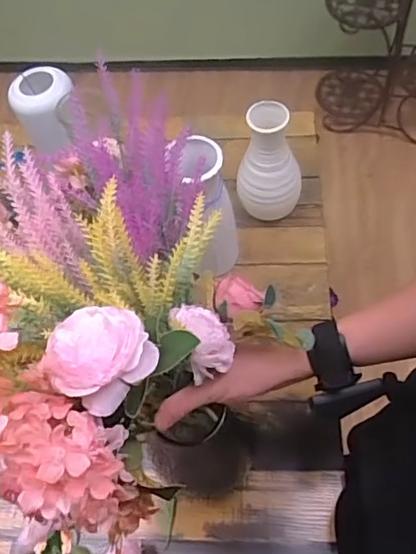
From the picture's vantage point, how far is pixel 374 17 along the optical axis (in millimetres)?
1526

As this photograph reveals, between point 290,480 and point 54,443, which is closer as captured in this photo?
point 54,443

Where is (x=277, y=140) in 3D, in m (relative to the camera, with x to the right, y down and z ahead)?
(0.100, -0.196, 0.781)

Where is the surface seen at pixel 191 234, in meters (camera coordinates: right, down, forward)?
(-0.012, -0.032, 0.410)

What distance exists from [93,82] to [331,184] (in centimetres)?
109.1

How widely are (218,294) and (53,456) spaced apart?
0.639 ft

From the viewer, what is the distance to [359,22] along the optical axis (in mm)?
1558

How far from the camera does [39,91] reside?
83.8cm

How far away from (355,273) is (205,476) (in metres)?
1.21

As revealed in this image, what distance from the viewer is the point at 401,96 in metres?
1.76

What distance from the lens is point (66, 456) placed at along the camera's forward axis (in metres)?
0.33

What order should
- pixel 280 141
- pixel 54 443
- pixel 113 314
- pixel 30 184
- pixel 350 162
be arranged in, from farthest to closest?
pixel 350 162 > pixel 280 141 > pixel 30 184 > pixel 113 314 > pixel 54 443

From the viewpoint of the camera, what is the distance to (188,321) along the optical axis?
17.96 inches

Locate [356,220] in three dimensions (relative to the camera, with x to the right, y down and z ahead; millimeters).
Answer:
(479, -183, 1761)

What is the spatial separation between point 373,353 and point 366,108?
168.7cm

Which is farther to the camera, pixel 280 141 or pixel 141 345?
pixel 280 141

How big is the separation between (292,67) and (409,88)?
56.7 centimetres

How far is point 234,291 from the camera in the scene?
466 mm

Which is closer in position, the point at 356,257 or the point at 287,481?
the point at 287,481

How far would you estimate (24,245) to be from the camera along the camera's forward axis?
17.66 inches

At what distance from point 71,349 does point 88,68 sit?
2.05m

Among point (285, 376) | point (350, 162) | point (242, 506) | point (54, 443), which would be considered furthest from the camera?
point (350, 162)

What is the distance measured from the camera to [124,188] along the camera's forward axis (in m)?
0.48
